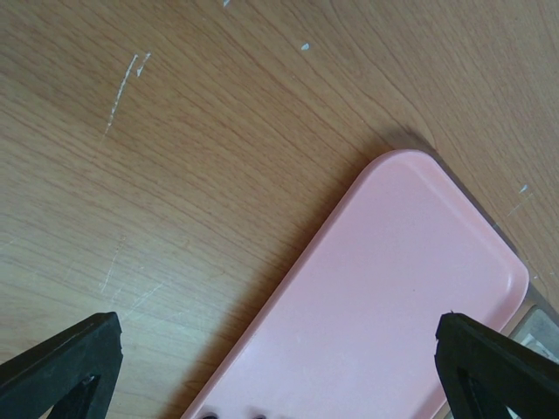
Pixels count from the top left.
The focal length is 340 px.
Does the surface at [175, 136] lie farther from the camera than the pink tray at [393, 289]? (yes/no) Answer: No.
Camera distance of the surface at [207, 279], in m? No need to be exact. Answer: 0.18 metres.
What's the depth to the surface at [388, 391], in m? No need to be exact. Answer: 0.28 metres.
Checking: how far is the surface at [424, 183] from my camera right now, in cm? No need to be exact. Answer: 21 centimetres.
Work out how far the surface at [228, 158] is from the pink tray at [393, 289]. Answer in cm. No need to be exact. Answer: 15 centimetres.
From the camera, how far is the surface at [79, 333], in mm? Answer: 78 millimetres.
